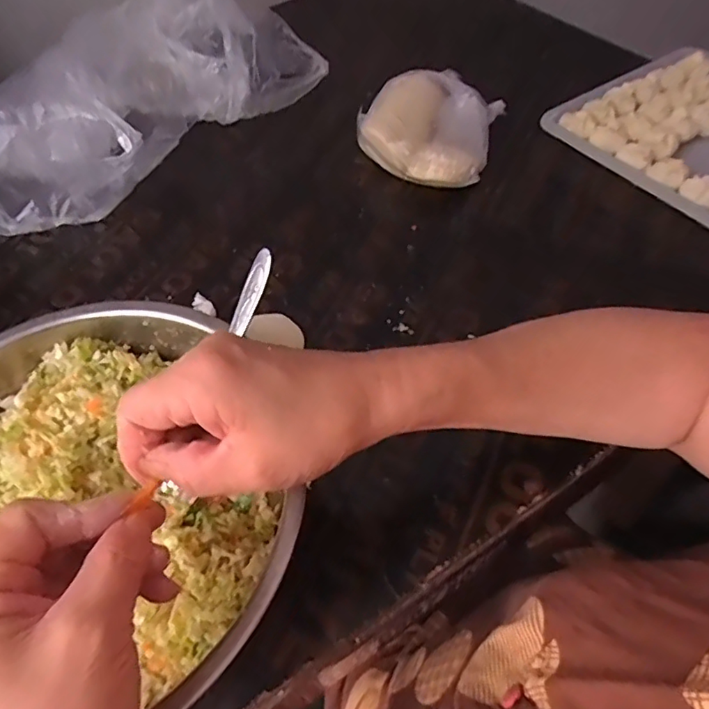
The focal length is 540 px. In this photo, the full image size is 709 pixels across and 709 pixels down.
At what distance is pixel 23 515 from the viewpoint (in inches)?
8.05

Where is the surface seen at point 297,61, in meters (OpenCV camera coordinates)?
(-0.061, -0.317, 0.587)

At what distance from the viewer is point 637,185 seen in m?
0.491

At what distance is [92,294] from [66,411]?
17.8 centimetres

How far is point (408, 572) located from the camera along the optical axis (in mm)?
328

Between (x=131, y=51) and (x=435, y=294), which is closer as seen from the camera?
(x=435, y=294)

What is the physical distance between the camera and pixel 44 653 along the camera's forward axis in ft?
0.573

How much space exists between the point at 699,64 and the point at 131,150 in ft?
1.838

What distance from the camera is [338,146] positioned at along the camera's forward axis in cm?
56.5

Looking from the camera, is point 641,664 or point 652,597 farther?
point 652,597

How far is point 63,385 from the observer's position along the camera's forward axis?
340mm

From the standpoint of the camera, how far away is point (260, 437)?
21.9 centimetres

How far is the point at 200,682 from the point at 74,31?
65.4 centimetres

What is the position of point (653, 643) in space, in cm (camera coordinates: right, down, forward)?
(12.0, 11.6, 21.8)

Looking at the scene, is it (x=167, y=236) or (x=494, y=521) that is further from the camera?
(x=167, y=236)

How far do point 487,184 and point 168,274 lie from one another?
31.4cm

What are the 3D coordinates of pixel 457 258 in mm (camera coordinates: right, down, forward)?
(90, -84, 474)

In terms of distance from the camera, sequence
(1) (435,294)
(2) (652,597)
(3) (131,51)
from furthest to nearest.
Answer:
1. (3) (131,51)
2. (1) (435,294)
3. (2) (652,597)

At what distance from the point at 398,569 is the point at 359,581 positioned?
0.082 feet

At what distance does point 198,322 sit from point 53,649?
203 millimetres

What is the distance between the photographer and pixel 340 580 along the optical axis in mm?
328

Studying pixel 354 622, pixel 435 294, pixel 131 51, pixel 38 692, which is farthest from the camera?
pixel 131 51

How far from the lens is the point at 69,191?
50.3 cm
